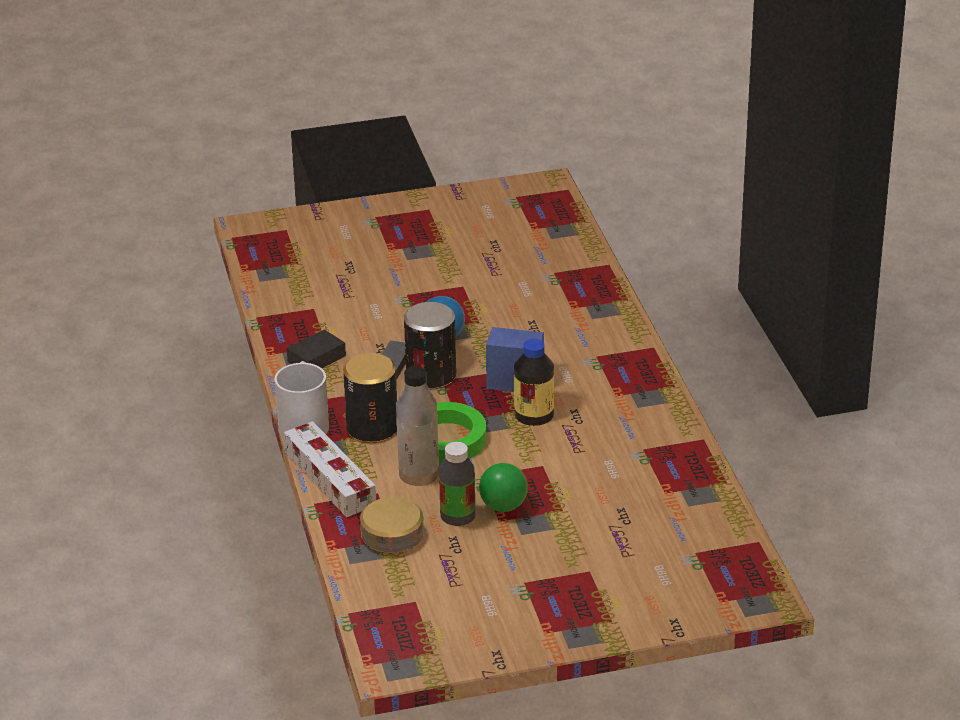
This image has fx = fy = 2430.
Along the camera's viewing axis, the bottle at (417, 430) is 3.31 m out.
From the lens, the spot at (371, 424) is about 3.43 m away.
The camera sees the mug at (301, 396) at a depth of 3.41 m.
